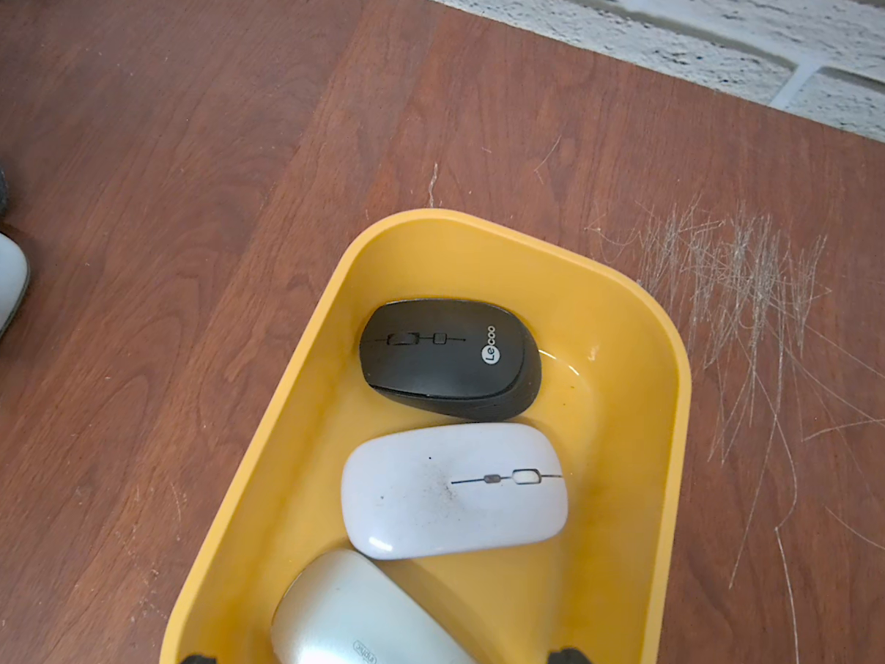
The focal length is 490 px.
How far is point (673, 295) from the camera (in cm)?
31.8
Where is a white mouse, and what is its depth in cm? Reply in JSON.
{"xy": [363, 649], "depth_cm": 20.5}
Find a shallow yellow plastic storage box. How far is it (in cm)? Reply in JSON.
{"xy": [578, 588], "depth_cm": 23.5}
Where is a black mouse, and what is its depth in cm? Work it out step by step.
Position in the image: (450, 359)
Edges: (361, 338), (541, 374)
Size in pixels = sqrt((541 - 361)**2 + (374 - 338)**2) = 184 px
Real size ~ 9.6 cm
Depth = focal length * real size / size in pixels = 490 * 9.6 / 184 = 25.6 cm
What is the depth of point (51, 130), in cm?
32.2
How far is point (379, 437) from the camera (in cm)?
26.5
